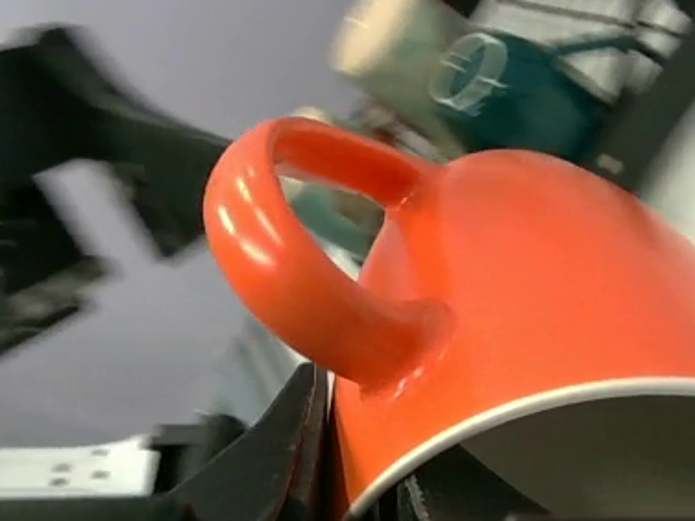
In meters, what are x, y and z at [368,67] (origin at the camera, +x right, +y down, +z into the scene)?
(0.014, -0.123, 0.466)

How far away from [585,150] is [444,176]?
0.30m

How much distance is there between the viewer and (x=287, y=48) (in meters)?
0.70

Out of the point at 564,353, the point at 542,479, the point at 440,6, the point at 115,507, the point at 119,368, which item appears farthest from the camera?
the point at 119,368

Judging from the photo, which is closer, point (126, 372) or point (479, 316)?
point (479, 316)

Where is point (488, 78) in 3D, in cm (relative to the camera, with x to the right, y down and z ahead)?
(7.7, -9.9, 39.8)

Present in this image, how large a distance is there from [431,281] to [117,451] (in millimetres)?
443

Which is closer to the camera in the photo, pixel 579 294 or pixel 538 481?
pixel 579 294

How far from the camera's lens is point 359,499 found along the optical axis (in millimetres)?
87

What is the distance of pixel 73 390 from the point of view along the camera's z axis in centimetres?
77.2

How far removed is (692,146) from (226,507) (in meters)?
0.44

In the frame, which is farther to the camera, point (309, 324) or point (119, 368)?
point (119, 368)

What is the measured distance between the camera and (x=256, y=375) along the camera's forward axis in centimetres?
74.8

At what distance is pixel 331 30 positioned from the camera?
70.6cm

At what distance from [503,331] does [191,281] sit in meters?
0.70

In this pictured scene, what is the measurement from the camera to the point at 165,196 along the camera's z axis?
10.28 inches

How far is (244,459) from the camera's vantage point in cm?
9.2

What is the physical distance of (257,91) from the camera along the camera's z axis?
70.6 cm

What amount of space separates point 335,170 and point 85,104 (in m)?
0.17

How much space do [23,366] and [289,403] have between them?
709 millimetres

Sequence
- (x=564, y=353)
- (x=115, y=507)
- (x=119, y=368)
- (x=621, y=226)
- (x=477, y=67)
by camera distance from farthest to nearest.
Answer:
(x=119, y=368) > (x=477, y=67) > (x=621, y=226) > (x=564, y=353) > (x=115, y=507)

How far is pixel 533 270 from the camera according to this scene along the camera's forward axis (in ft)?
0.34

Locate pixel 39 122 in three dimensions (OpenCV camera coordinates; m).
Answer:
(-0.113, -0.050, 0.268)
